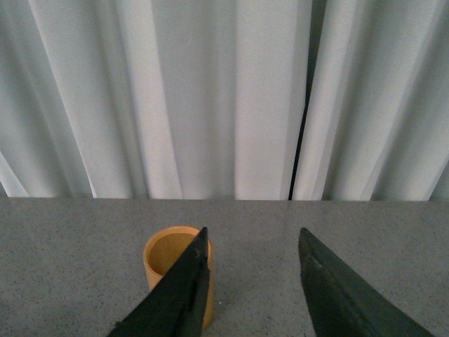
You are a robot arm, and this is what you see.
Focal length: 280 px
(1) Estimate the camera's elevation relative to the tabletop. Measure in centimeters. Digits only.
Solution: 37.7
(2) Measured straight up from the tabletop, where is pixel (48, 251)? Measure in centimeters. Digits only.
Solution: 0.0
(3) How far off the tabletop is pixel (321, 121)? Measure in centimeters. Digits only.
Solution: 19.2
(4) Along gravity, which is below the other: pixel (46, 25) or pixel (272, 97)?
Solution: pixel (272, 97)
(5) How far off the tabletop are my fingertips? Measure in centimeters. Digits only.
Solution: 30.5
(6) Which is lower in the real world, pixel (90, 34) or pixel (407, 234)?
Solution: pixel (407, 234)
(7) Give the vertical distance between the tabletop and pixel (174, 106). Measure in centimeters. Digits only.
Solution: 21.8
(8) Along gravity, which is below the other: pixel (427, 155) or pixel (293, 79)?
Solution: pixel (427, 155)
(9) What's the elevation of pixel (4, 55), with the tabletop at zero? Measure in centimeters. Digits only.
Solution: 29.6
